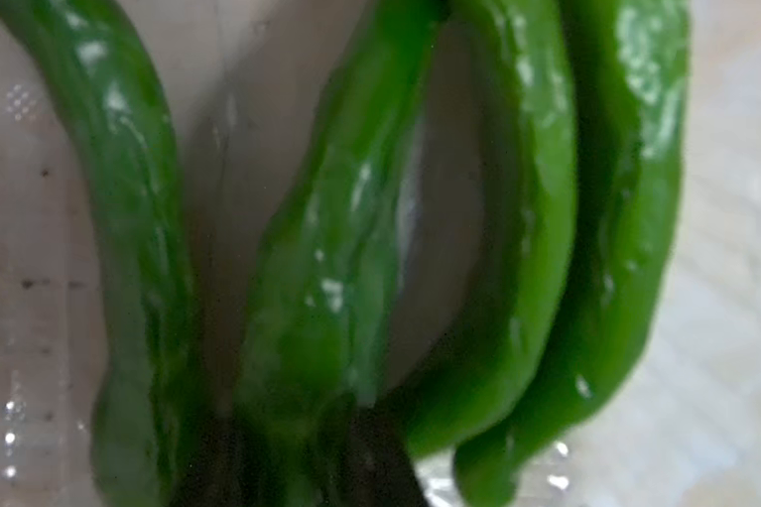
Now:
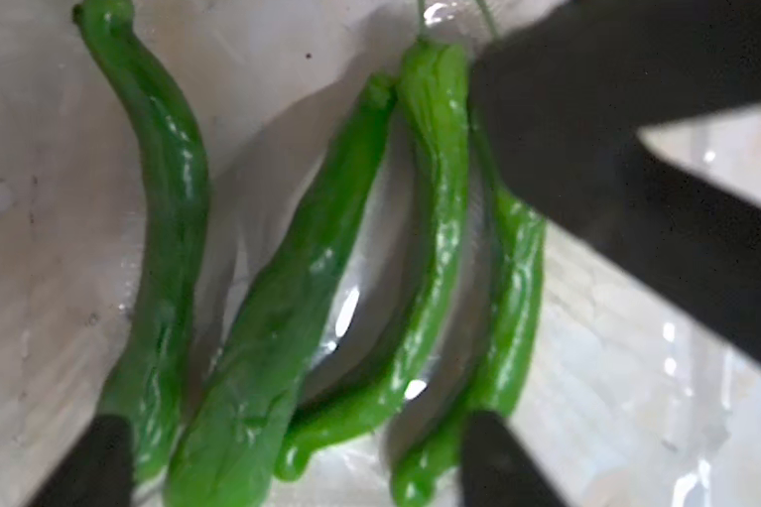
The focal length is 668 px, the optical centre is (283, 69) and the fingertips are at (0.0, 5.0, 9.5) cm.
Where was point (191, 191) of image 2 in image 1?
[128, 109]
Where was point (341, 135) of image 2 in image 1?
[371, 12]
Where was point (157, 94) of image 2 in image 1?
out of view
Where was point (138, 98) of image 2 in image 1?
out of view
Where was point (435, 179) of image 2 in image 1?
[509, 58]
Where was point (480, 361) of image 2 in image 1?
[585, 305]
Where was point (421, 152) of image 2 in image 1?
[469, 25]
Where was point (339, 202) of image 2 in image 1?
[376, 97]
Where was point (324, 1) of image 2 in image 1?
out of view
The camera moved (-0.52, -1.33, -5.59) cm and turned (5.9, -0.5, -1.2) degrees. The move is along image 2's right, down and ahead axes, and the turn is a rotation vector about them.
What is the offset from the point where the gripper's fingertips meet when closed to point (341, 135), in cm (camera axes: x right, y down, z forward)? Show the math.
In image 1: (371, 12)
Lens distortion: small, but non-square pixels can throw off triangulation
Estimated depth ≈ 15.4 cm
Right of the camera = (x - centre x) · depth / focal length = (341 - 283) · 15.4 / 668 = 1.3 cm
Down from the camera = (y - centre y) · depth / focal length = (135 - 69) · 15.4 / 668 = 1.5 cm
Offset = (right, down, depth) - fingertips = (1.3, 1.5, 15.4) - (0.0, 5.0, 9.5) = (1.3, -3.5, 5.9) cm
Between the fingers? no
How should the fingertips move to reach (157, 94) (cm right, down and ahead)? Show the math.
In image 1: out of view, so can't triangulate
Estimated depth ≈ 14.3 cm
Right of the camera = (x - centre x) · depth / focal length = (157 - 283) · 14.3 / 668 = -2.7 cm
Down from the camera = (y - centre y) · depth / focal length = (94 - 69) · 14.3 / 668 = 0.5 cm
Offset = (right, down, depth) - fingertips = (-2.7, 0.5, 14.3) - (0.0, 5.0, 9.5) = (-2.7, -4.5, 4.8) cm
Between the fingers? no
